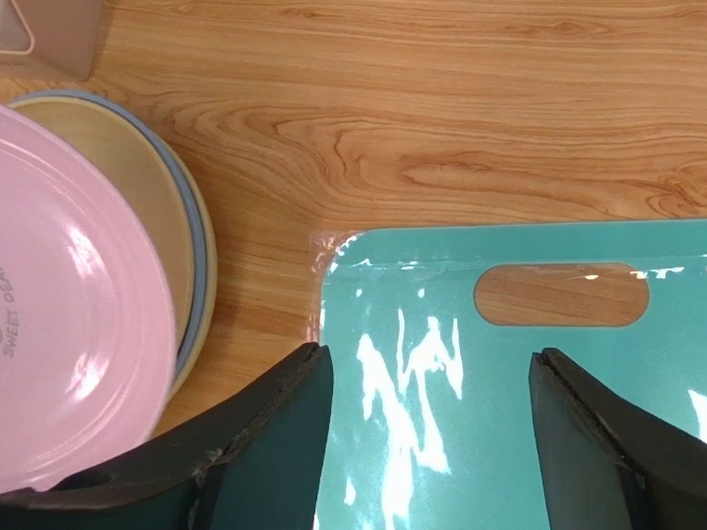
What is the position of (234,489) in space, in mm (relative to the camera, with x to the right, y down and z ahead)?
(-15, 29, 85)

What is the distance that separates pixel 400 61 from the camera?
0.352 meters

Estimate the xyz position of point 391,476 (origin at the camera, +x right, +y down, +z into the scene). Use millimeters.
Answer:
(20, 108, 323)

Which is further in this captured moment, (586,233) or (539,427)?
(586,233)

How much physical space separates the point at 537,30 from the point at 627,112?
0.211 ft

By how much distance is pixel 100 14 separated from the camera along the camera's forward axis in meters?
0.436

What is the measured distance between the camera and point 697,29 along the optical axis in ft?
0.962

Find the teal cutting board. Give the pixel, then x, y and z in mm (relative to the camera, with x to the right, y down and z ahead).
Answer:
(463, 465), at (55, 100, 310)

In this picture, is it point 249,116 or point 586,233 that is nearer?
point 586,233

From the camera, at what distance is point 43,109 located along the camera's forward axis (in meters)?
0.377

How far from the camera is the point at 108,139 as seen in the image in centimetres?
35.9

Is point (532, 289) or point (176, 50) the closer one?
point (532, 289)

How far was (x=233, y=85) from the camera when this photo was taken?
391 millimetres

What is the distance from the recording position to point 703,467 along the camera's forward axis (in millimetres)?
73

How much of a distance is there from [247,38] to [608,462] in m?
0.364

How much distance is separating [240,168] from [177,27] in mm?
104

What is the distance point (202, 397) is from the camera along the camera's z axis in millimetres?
372

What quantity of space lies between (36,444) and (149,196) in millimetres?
131
